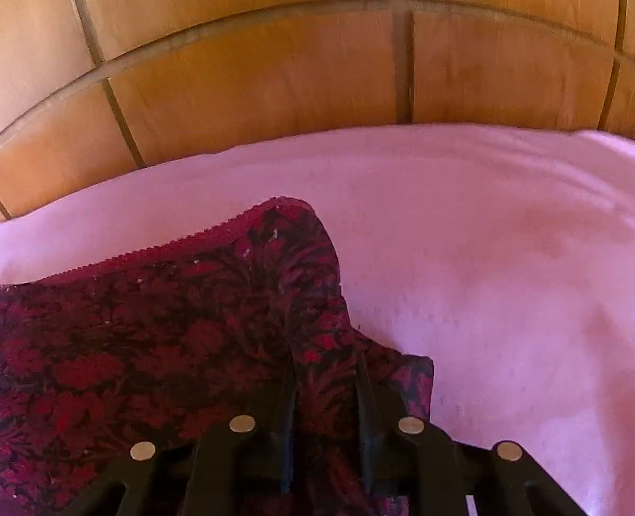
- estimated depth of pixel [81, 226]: 12.2 in
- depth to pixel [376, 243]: 8.6 in
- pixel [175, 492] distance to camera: 2.3 in
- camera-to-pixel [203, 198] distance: 11.5 in
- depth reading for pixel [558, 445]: 4.0 in
